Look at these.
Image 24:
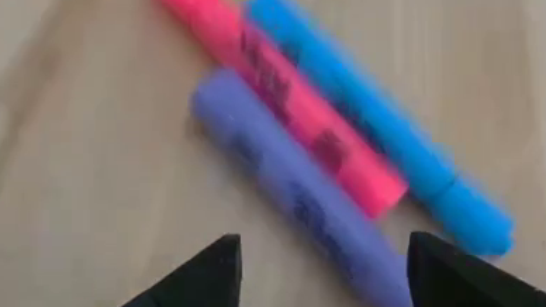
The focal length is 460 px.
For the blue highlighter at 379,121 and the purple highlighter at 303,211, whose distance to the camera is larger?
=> The blue highlighter
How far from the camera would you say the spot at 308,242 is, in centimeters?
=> Approximately 14.4 cm
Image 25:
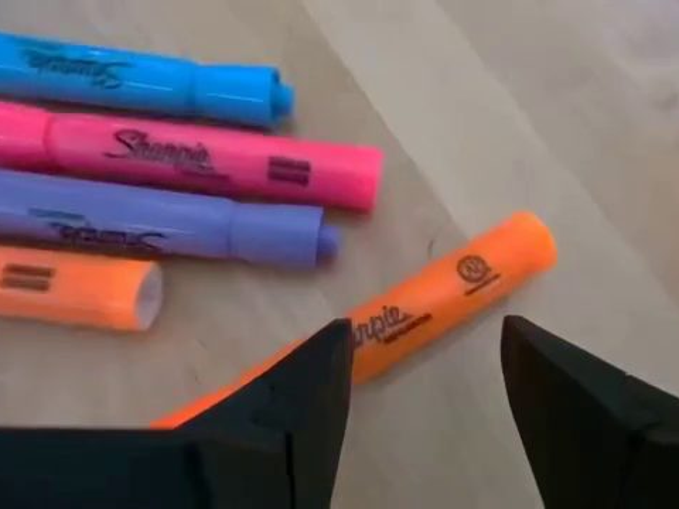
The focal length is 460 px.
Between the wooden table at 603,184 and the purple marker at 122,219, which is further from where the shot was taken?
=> The wooden table
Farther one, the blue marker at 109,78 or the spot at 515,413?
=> The blue marker at 109,78
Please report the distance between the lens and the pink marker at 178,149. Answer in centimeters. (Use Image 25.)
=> Approximately 13.0 cm
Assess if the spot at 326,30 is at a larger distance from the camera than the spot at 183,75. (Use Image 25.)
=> Yes
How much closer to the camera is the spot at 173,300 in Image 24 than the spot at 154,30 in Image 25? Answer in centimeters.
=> 9.7 cm
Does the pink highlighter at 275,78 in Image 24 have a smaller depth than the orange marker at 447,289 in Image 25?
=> No
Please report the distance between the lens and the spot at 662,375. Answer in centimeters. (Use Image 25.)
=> Approximately 12.3 cm
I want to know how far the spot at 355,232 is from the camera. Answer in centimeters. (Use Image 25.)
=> Approximately 13.9 cm
